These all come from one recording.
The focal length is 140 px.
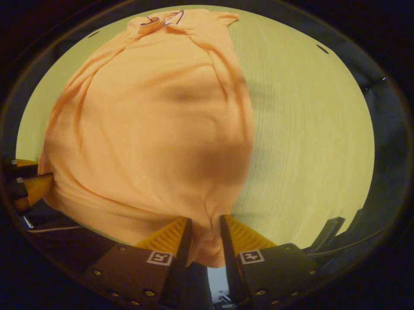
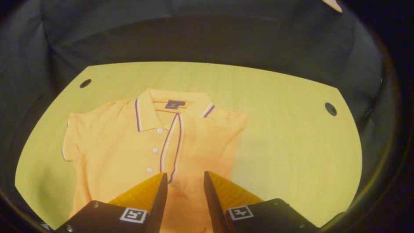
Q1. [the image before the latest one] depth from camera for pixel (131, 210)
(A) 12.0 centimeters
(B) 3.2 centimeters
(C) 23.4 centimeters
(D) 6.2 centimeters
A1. (A) 12.0 centimeters

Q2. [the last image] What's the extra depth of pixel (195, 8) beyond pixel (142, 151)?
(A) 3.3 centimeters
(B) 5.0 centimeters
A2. (B) 5.0 centimeters

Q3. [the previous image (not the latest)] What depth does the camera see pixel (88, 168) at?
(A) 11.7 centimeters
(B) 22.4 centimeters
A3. (A) 11.7 centimeters

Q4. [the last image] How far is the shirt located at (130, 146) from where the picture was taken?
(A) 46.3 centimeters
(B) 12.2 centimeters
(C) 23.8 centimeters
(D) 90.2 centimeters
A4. (C) 23.8 centimeters

